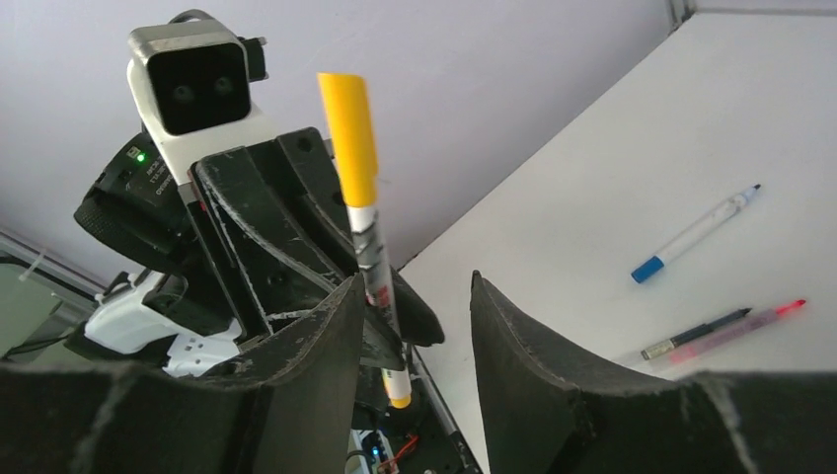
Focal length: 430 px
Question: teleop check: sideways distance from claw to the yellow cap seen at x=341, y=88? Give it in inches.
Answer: 0.8 to the left

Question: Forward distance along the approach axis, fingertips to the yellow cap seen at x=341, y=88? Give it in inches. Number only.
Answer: 1.1

